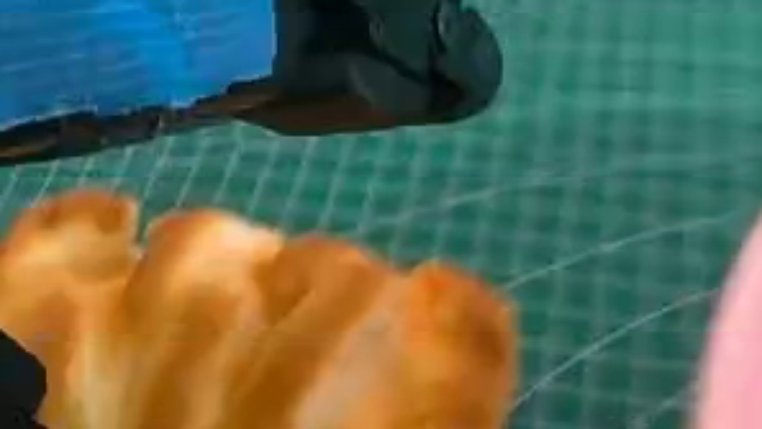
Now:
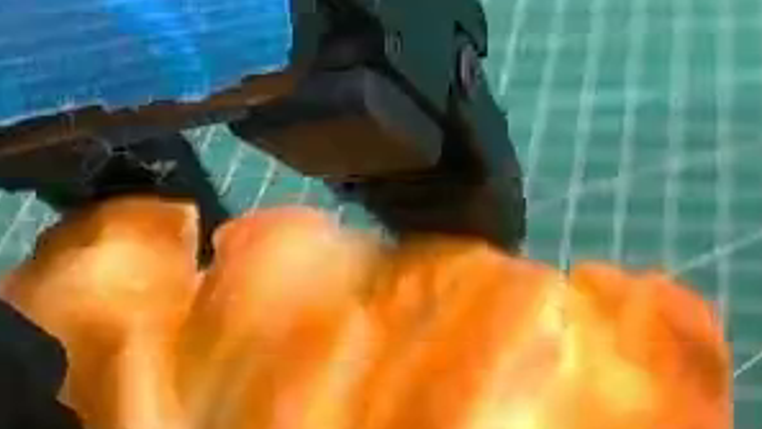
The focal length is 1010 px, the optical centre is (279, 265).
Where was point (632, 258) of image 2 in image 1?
[486, 265]
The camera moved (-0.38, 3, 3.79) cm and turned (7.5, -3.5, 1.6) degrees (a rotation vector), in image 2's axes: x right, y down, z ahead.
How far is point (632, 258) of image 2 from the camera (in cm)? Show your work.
In image 1: (486, 265)
Lens distortion: small
With the camera's turn undone = (486, 265) rotated by (-7.5, 3.5, -1.6) degrees = (555, 392)
Parallax in y = 392 - 258 = 134 px
Pixels from centre = 392 - 265 = 127 px
Depth = (focal length × move down - pixels from centre × move ahead) / parallax = (1010 × 3 - 127 × 3.79) / 134 = (3030 - 481.33) / 134 = 2548.67 / 134 = 19.0 cm
